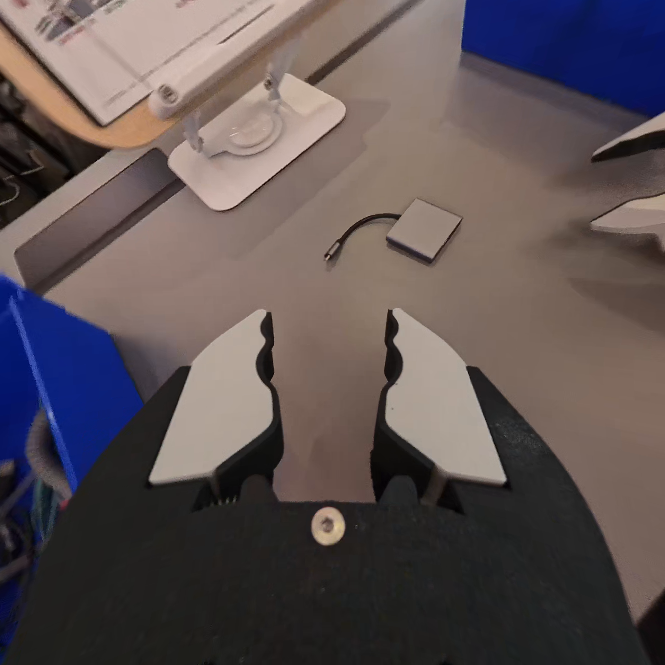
camera to point 322,625 longer than camera to the hub at 424,228? Return JSON.
Answer: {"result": false}
Determine the distance from point 636,16 to the hub at 424,228. I need it in m. Return JSON.
Answer: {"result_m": 0.244}
Determine the distance from point 575,462 to point 15,186. I need it in m. Return JSON.
Answer: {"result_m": 2.950}
Estimate how far from the lens point 446,265 is. I need it in m. Return JSON.
Answer: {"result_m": 0.269}
Point 548,203 — depth in m? Return JSON.
Answer: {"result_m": 0.271}
What's the extra depth of point 15,186 beyond point 636,16 in m? Return JSON.
Answer: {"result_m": 1.574}
What is the distance between the camera and point 662,350 in m? Return JSON.
Answer: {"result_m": 0.212}
